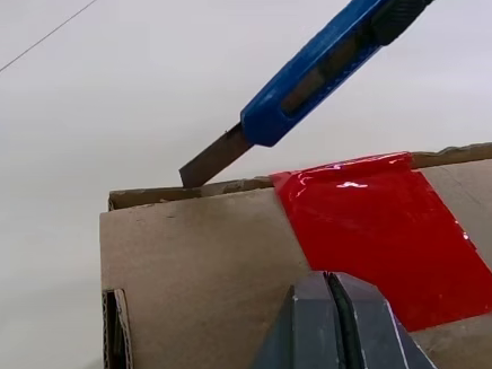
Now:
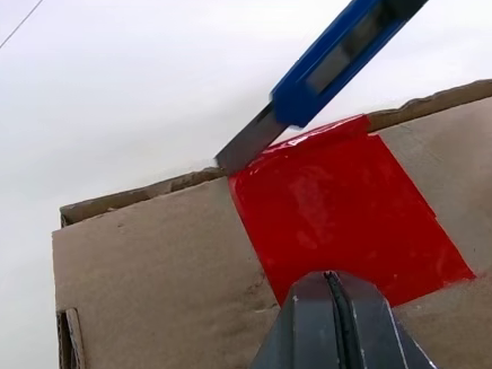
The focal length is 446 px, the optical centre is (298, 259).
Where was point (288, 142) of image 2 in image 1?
[333, 166]
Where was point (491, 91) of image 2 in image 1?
out of view
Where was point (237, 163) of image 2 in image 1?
moved
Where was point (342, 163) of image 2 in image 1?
[378, 194]
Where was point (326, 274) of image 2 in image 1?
on the gripper
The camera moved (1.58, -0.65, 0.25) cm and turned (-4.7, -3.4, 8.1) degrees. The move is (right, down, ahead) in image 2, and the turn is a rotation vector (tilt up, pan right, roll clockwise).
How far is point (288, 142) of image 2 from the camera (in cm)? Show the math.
In image 1: (333, 166)
Lens distortion: small
Without the rotation = (333, 166) rotated by (4.7, 3.4, -8.1) degrees = (344, 120)
Disparity in x = 344 - 288 = 56 px
Pixels from centre = 344 - 298 = 46 px
Depth = (focal length · move right - pixels from centre · move ahead) / disparity = (446 · 1.58 - 46 · 0.25) / 56 = (704.68 - 11.5) / 56 = 693.18 / 56 = 12.4 cm
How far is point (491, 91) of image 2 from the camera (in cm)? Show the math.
In image 1: out of view, so can't triangulate
Depth ≈ 14.4 cm
